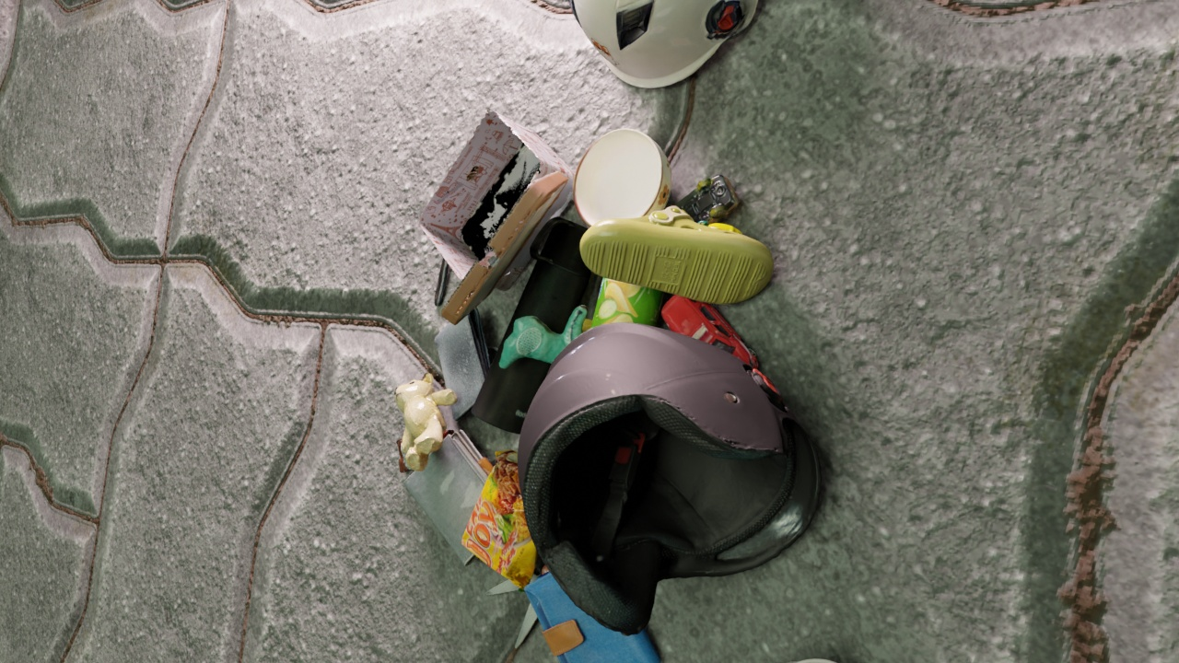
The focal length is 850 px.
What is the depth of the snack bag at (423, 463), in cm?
107.7
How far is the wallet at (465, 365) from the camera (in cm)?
104.4
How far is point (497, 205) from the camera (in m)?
0.902
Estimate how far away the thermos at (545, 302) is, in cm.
95.2
